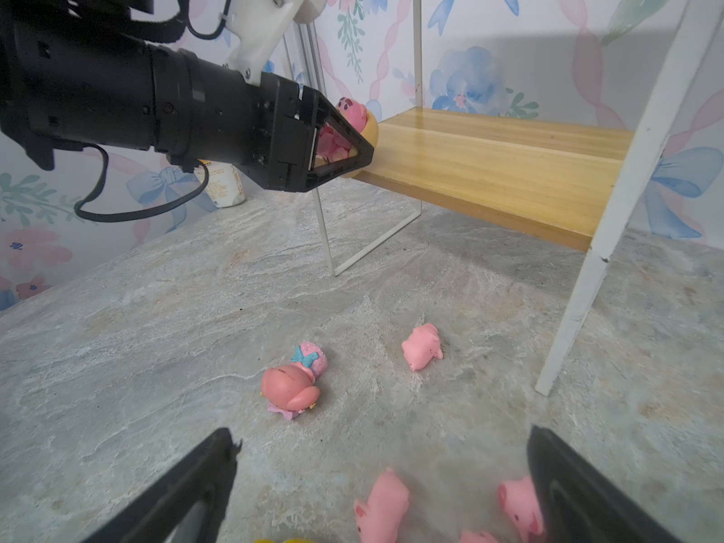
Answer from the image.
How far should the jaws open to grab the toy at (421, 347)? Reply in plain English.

3.8 cm

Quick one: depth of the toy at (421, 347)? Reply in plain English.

The camera is 29.8 cm from the toy at (421, 347).

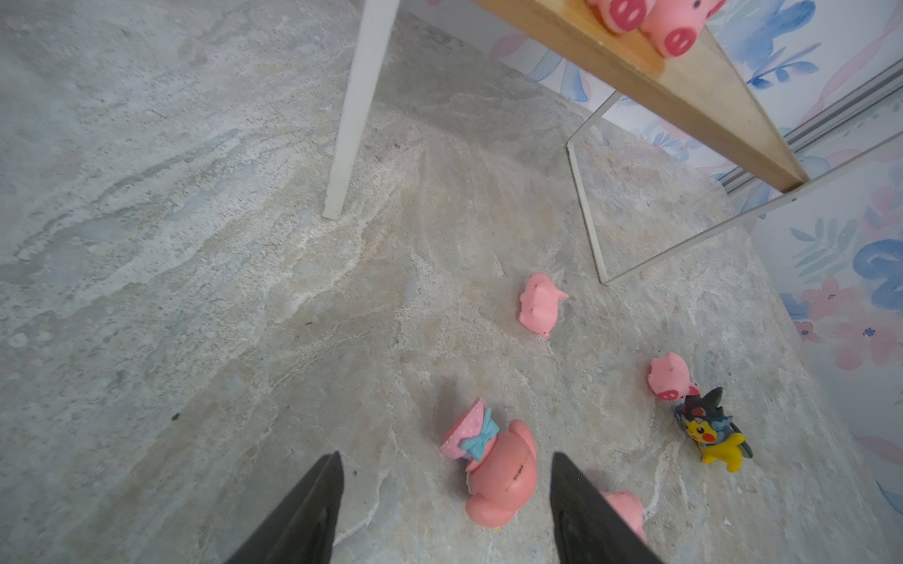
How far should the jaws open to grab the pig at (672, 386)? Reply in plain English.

3.7 cm

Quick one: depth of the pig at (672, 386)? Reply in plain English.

The camera is 28.1 cm from the pig at (672, 386).

